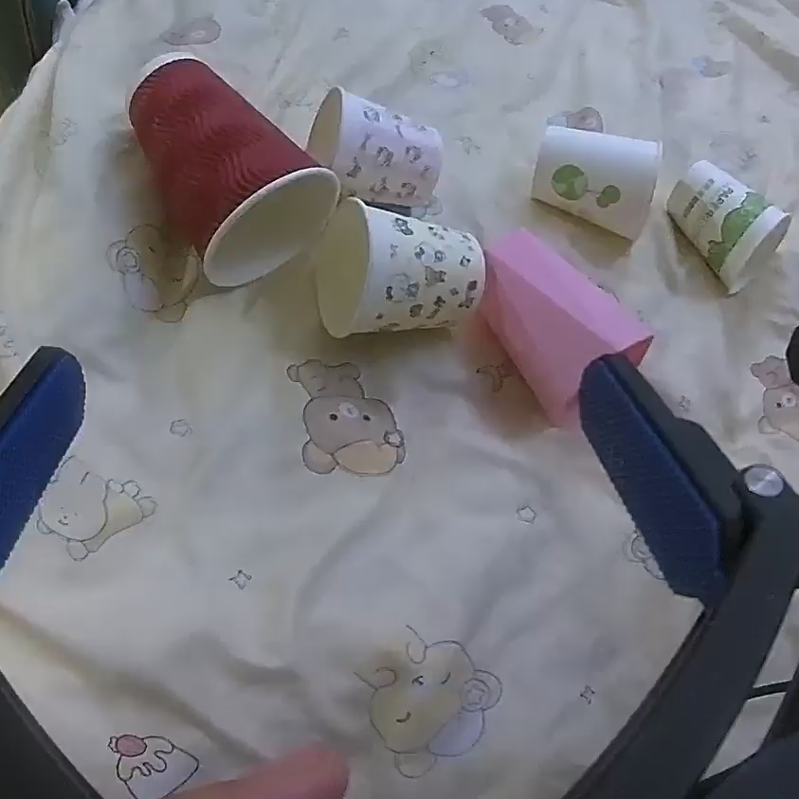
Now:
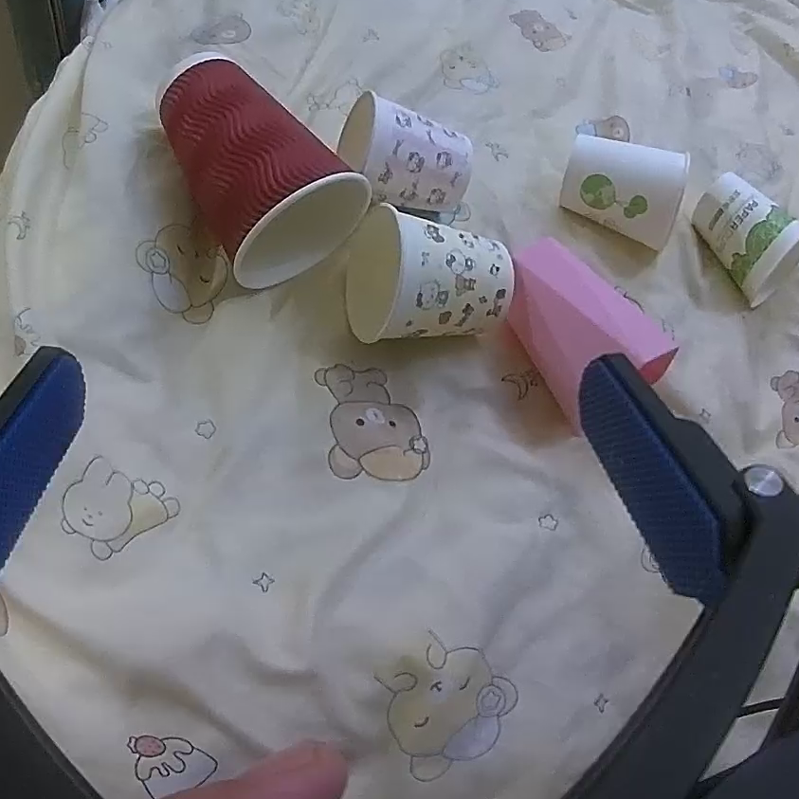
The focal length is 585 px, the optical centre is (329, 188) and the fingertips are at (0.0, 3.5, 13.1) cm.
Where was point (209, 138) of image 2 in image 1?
[179, 138]
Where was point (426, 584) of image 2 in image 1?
[405, 580]
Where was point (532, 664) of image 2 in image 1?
[515, 659]
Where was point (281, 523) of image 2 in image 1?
[258, 522]
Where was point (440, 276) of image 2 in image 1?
[409, 268]
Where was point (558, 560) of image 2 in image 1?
[538, 555]
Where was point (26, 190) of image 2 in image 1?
out of view
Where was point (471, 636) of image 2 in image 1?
[451, 631]
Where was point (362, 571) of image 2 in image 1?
[340, 567]
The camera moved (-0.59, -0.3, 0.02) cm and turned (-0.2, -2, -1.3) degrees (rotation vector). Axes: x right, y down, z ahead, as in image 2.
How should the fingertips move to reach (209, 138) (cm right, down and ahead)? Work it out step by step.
Match in image 1: (179, 138)
Lens distortion: small
Without the rotation = (179, 138) rotated by (0.2, 2, 1.3) degrees = (202, 133)
Parallax in x = 202 - 209 = -7 px, too small to triangulate
Estimated depth ≈ 30.9 cm
Right of the camera = (x - centre x) * depth / focal length = (209 - 329) * 30.9 / 585 = -6.3 cm
Down from the camera = (y - centre y) * depth / focal length = (138 - 188) * 30.9 / 585 = -2.6 cm
Offset = (right, down, depth) - fingertips = (-6.3, -2.6, 30.9) - (0.0, 3.5, 13.1) = (-6.3, -6.1, 17.8) cm
Between the fingers? no
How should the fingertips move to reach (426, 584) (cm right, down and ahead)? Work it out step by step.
Match in image 1: (405, 580)
Lens distortion: too large to triangulate
Estimated depth ≈ 19.7 cm
Right of the camera ≈ 3.9 cm
Down from the camera ≈ 16.2 cm
Offset = (right, down, depth) - fingertips = (3.9, 16.2, 19.7) - (0.0, 3.5, 13.1) = (3.9, 12.7, 6.6) cm
Between the fingers? no
